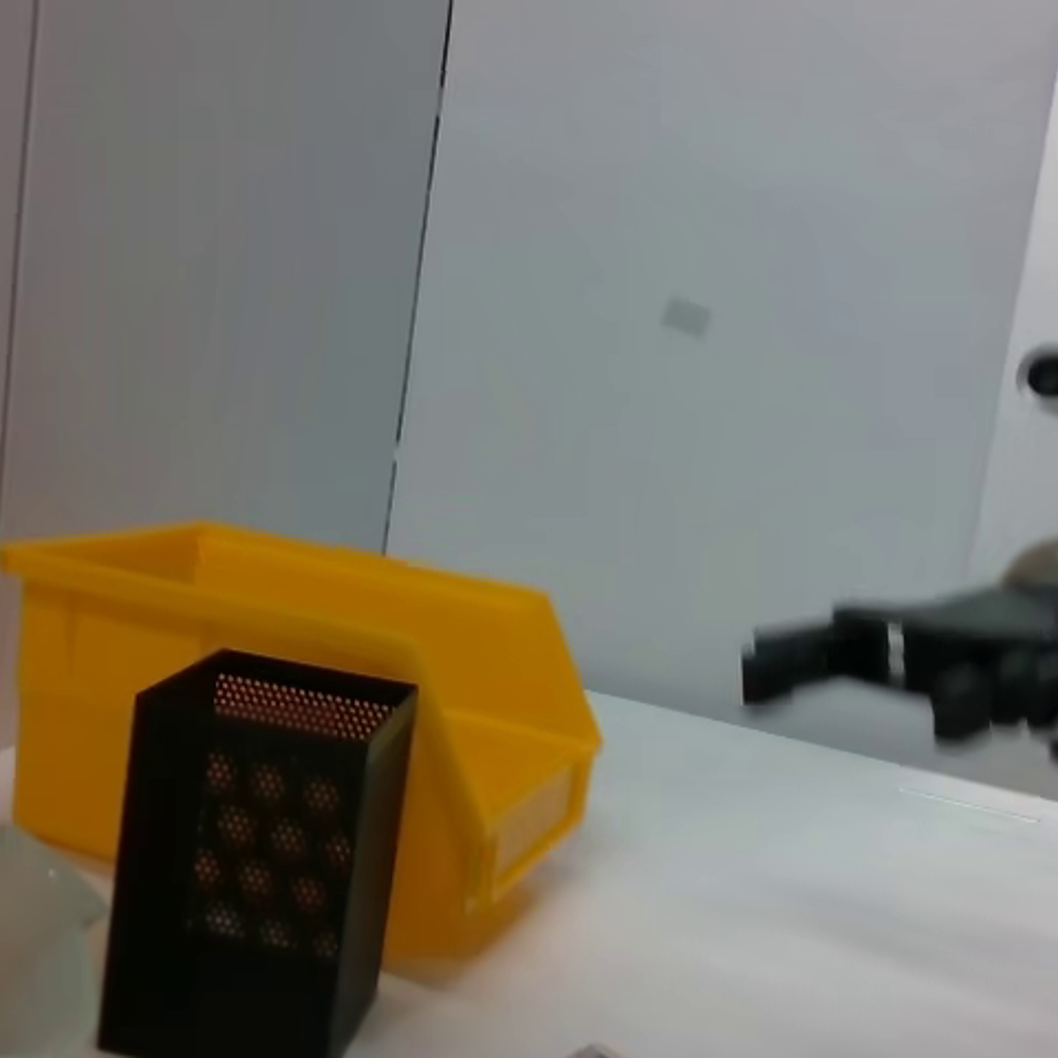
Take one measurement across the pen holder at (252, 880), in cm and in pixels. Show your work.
True span ≈ 8.9 cm
Opposite edges: (120, 847), (392, 877)
Apparent span = √((392 − 120)² + (877 − 847)²) = 274 px
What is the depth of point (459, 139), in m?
0.960
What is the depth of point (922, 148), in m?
0.861
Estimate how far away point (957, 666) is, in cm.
47.9
